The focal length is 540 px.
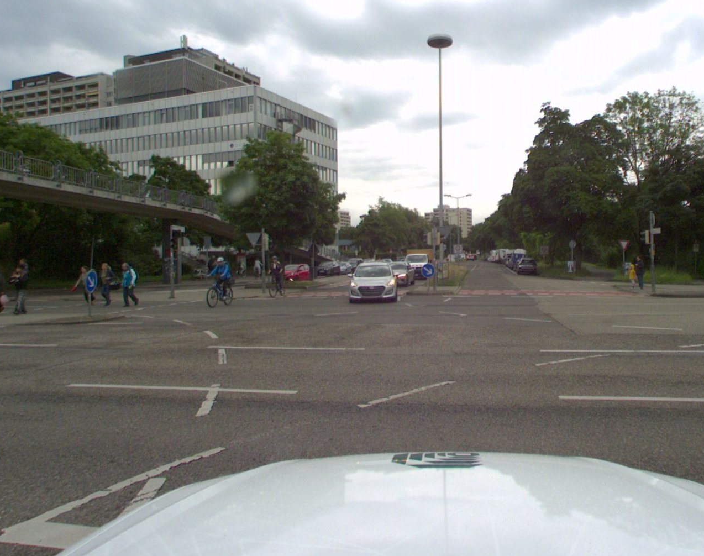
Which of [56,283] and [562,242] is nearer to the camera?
[56,283]

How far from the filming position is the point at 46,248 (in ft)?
145

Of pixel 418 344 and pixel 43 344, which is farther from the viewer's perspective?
pixel 43 344

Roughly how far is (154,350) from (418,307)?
9.13 m

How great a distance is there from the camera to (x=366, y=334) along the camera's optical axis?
10360 millimetres

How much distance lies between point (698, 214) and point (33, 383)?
3938 centimetres

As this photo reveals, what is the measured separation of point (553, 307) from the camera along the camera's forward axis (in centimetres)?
1547

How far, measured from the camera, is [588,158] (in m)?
42.7

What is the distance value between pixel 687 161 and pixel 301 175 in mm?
27371

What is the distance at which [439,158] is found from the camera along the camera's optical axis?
30.3 metres

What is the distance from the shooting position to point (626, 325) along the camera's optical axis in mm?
10587

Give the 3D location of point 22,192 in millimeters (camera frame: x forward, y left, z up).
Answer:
(27717, 15270, 4049)

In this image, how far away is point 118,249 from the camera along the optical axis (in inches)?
1979

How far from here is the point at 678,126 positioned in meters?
37.1

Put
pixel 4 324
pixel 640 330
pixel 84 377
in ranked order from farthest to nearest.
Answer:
pixel 4 324 > pixel 640 330 > pixel 84 377

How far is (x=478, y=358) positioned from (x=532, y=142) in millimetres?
41944

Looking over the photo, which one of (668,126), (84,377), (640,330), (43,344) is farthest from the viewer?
(668,126)

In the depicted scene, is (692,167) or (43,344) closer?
(43,344)

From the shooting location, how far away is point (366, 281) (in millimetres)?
19678

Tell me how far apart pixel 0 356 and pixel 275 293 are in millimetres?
17794

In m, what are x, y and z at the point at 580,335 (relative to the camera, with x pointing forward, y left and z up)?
(9.22, -4.14, -1.04)

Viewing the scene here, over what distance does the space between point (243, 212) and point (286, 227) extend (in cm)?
244

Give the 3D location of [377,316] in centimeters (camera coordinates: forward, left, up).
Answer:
(1408, -76, -97)
